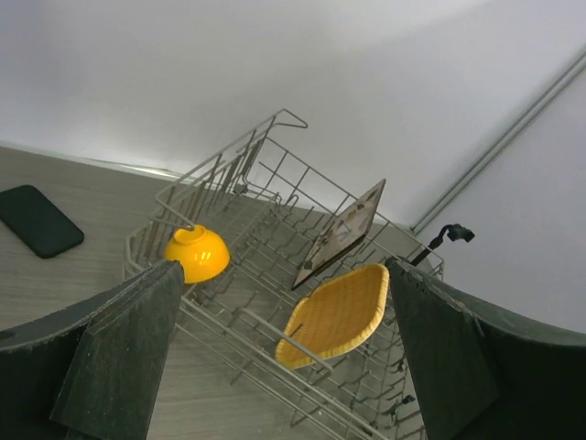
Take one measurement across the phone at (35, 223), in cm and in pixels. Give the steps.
Physical span ≈ 8.0 cm
Edge pixels: (20, 239), (53, 204)
Span in the image = √((53 - 20)² + (239 - 204)²) = 48 px
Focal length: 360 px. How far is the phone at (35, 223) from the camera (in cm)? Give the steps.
Distance = focal length × physical span / span in the image = 360 × 8.0 / 48 = 60.0 cm
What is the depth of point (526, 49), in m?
0.81
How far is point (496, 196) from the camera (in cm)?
98.2
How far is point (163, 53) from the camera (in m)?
0.65
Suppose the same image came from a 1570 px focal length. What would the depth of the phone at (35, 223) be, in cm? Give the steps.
Distance = focal length × physical span / span in the image = 1570 × 8.0 / 48 = 261.7 cm
